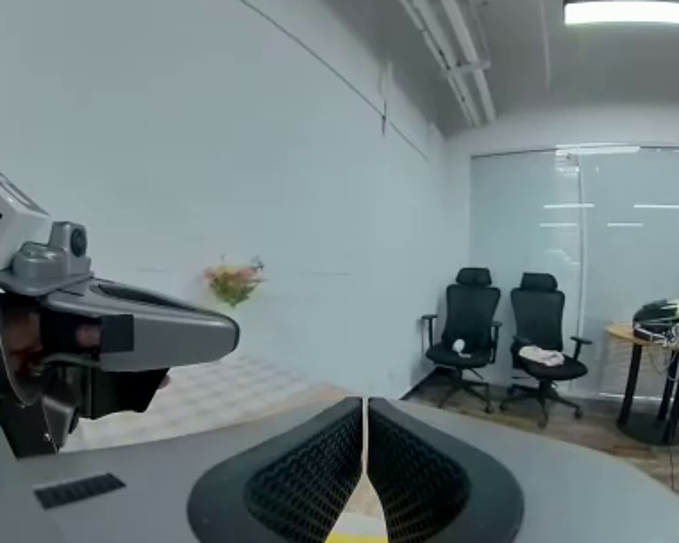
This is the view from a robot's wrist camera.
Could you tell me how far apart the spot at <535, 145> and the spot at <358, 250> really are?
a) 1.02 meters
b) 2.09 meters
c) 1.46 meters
b
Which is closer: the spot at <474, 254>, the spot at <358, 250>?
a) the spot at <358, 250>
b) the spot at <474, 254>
a
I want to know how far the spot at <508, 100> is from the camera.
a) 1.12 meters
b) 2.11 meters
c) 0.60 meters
b
